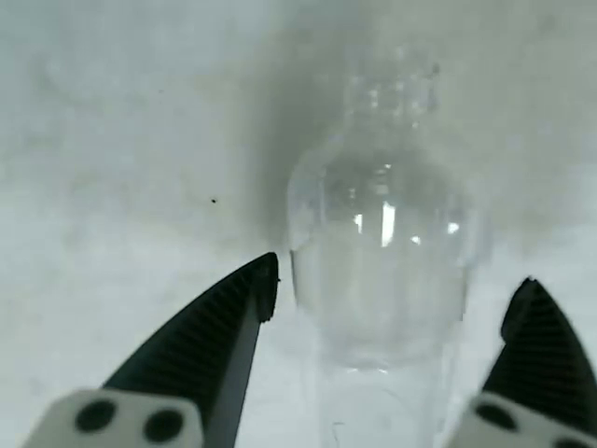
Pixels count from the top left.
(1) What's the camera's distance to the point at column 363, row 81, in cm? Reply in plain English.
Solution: The distance between the lens and the point at column 363, row 81 is 12.2 centimetres.
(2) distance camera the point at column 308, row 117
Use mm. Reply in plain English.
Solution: The point at column 308, row 117 has a depth from the camera of 127 millimetres.
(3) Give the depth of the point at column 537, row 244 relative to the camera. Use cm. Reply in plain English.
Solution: The estimated depth of the point at column 537, row 244 from the camera is 14.1 centimetres.
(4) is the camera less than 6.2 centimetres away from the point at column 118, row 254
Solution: No
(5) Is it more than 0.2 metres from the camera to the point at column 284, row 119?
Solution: No
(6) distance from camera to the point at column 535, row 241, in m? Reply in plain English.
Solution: The distance from the camera to the point at column 535, row 241 is 0.141 metres.
